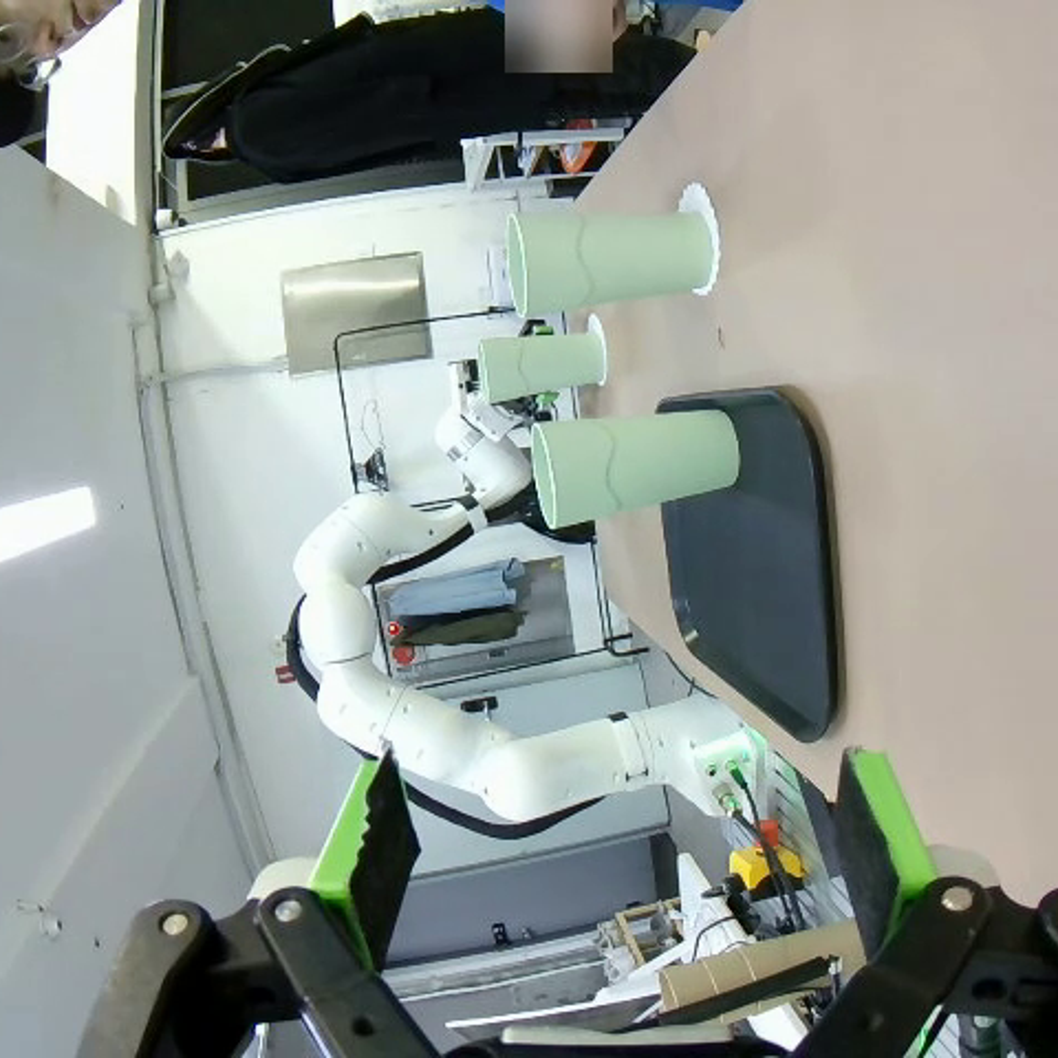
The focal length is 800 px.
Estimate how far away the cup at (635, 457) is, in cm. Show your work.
Real span ≈ 6.8 cm
Opposite edges: (629, 420), (643, 505)
Span in pixels = √((643 - 629)² + (505 - 420)²) = 86 px
Depth = focal length × real span / span in pixels = 800 × 6.8 / 86 = 63.3 cm
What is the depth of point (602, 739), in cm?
108.9
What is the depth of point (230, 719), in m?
4.126
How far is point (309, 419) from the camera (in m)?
4.055
